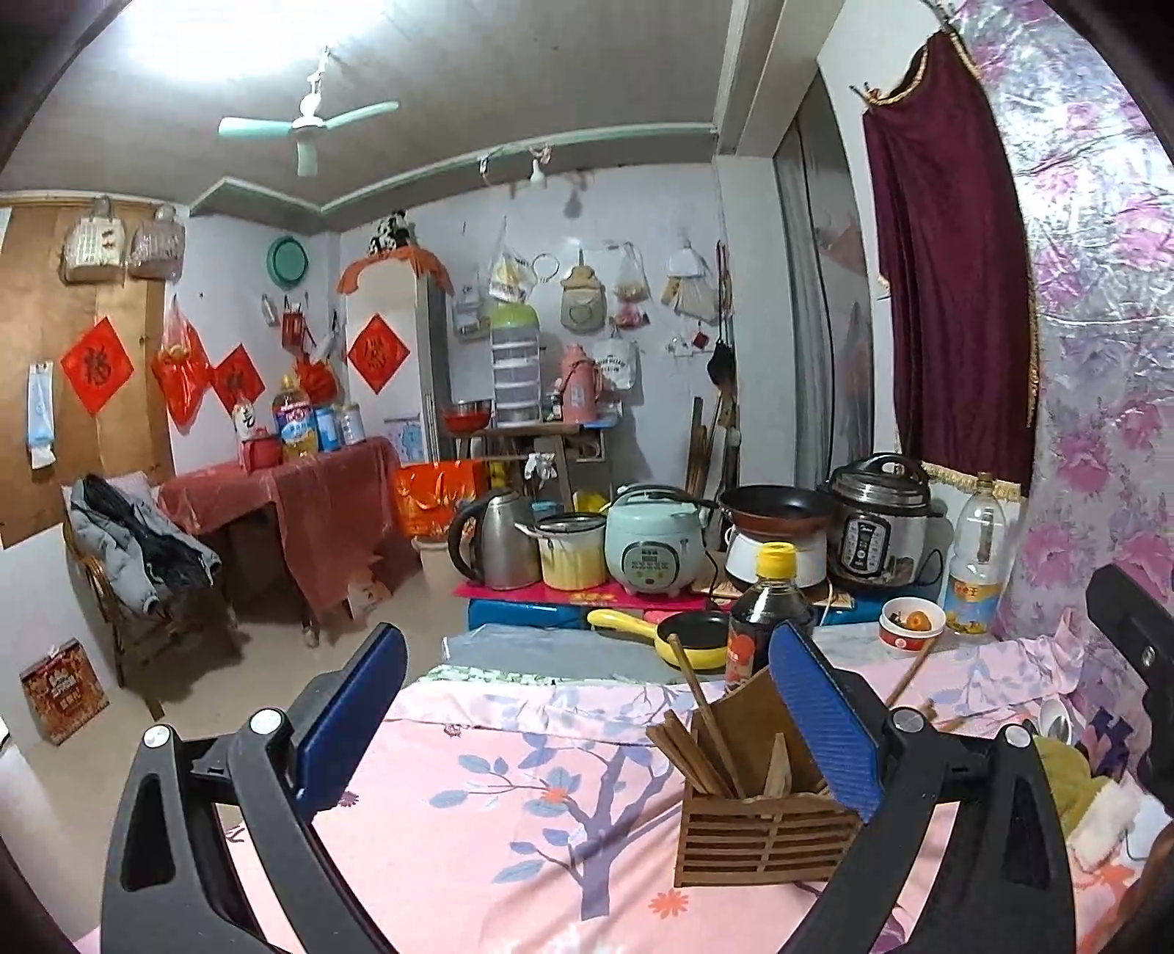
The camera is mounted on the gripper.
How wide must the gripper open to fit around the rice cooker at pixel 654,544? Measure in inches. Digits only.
8.3
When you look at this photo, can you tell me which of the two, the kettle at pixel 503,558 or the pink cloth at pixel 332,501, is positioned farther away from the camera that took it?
pink cloth
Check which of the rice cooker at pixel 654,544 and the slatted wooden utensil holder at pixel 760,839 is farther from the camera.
rice cooker
